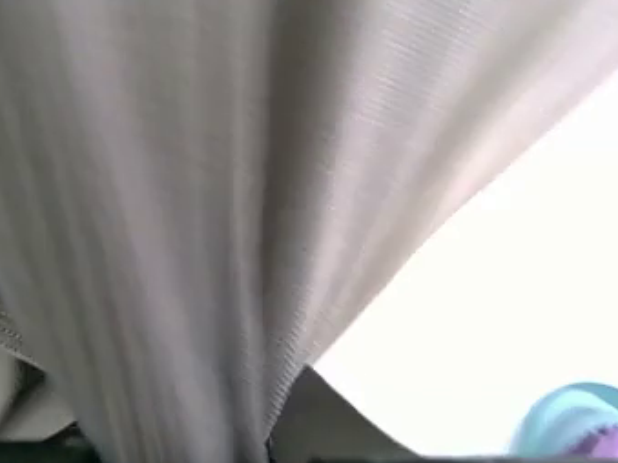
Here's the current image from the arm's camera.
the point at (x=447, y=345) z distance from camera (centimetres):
49
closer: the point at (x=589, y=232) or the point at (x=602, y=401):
point at (x=602, y=401)
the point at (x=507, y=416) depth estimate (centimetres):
49
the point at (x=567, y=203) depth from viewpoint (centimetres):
62
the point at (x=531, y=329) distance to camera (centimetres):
55
